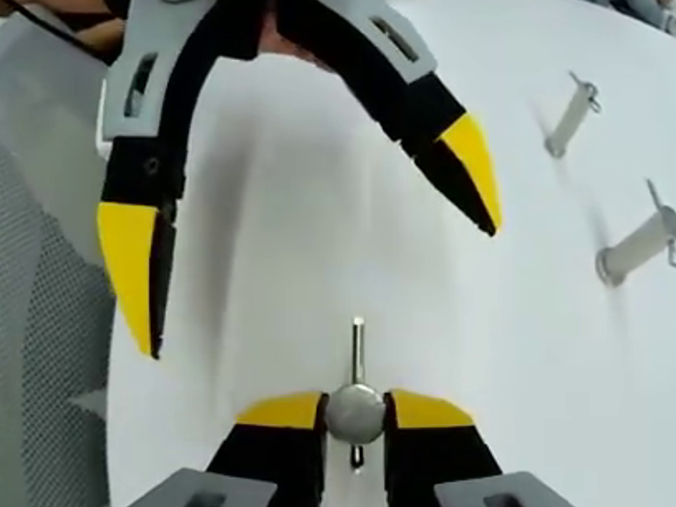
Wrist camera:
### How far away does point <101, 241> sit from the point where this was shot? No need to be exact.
9 cm

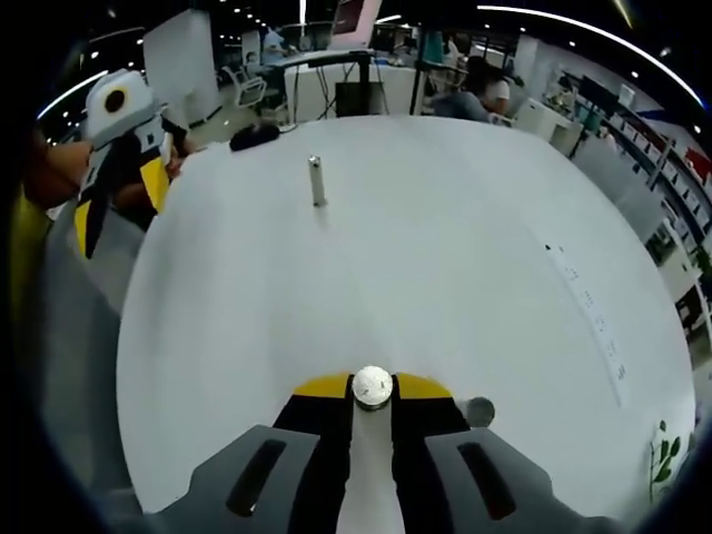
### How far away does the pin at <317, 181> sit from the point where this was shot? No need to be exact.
25 cm

